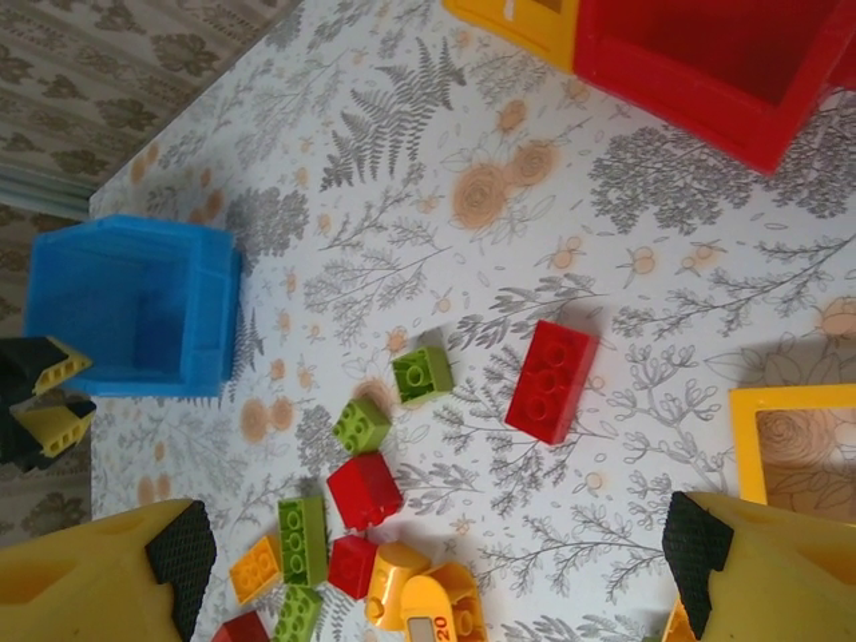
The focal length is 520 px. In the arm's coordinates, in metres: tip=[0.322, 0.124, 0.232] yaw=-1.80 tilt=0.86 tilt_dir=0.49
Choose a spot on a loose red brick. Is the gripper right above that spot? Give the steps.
Loose red brick: pixel (550, 381)
Going straight down, the gripper lands at: (695, 445)
Gap right in the picture ≈ -0.067 m
Gap up in the picture ≈ 0.035 m
Picture right, in the arm's axes = (cos(yaw), sin(yaw)) = (cos(-1.80), sin(-1.80)) = (-0.227, -0.974)
Picture up, in the arm's axes = (-sin(yaw), cos(yaw)) = (0.974, -0.227)
Move = gap right × picture right + gap up × picture up = -0.067 × (-0.227, -0.974) + 0.035 × (0.974, -0.227) = (0.049, 0.057) m
Target = tip + move = (0.322, 0.124) + (0.049, 0.057) = (0.371, 0.181) m
Length of the move = √(0.049² + 0.057²) = 0.075 m
Lined up (within 0.02 m)? 0.075 ≥ 0.02, so no
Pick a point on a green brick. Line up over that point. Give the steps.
Green brick: pixel (423, 373)
Going straight down, the gripper lands at: (695, 445)
Gap right in the picture ≈ -0.154 m
Gap up in the picture ≈ 0.044 m
Picture right, in the arm's axes = (cos(yaw), sin(yaw)) = (cos(-1.80), sin(-1.80)) = (-0.227, -0.974)
Picture up, in the arm's axes = (-sin(yaw), cos(yaw)) = (0.974, -0.227)
Move = gap right × picture right + gap up × picture up = -0.154 × (-0.227, -0.974) + 0.044 × (0.974, -0.227) = (0.078, 0.140) m
Target = tip + move = (0.322, 0.124) + (0.078, 0.140) = (0.400, 0.264) m
Length of the move = √(0.078² + 0.140²) = 0.160 m
Already lined up (within 0.02 m)? 0.160 ≥ 0.02, so no
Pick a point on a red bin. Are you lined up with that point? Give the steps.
Red bin: pixel (668, 87)
Going straight down, the gripper lands at: (695, 445)
Gap right in the picture ≈ 0.013 m, after correcting for the viewing angle (in raw pixels, the point is left of the landing spot)
Gap up in the picture ≈ 0.172 m
Picture right, in the arm's axes = (cos(yaw), sin(yaw)) = (cos(-1.80), sin(-1.80)) = (-0.227, -0.974)
Picture up, in the arm's axes = (-sin(yaw), cos(yaw)) = (0.974, -0.227)
Move = gap right × picture right + gap up × picture up = 0.013 × (-0.227, -0.974) + 0.172 × (0.974, -0.227) = (0.165, -0.052) m
Target = tip + move = (0.322, 0.124) + (0.165, -0.052) = (0.487, 0.072) m
Length of the move = √(0.165² + (-0.052)²) = 0.173 m
Lined up (within 0.02 m)? 0.173 ≥ 0.02, so no
